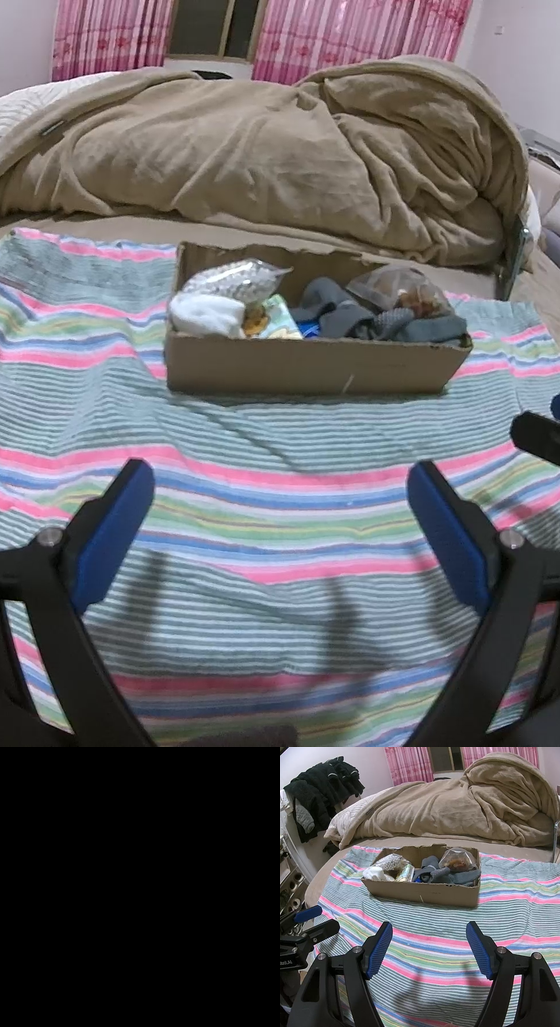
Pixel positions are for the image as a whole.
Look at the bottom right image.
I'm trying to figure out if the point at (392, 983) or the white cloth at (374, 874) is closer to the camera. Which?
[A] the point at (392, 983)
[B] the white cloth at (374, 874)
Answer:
[A] the point at (392, 983)
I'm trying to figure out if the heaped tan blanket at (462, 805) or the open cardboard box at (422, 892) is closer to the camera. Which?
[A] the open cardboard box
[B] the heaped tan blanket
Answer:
[A] the open cardboard box
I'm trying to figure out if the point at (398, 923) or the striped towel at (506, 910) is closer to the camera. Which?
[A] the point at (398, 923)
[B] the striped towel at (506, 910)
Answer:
[B] the striped towel at (506, 910)
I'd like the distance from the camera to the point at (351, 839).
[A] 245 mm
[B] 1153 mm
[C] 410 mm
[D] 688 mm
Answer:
[D] 688 mm
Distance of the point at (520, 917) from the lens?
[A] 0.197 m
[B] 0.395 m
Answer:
[A] 0.197 m
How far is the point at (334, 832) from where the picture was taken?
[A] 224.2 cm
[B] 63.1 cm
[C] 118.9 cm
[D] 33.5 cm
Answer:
[B] 63.1 cm
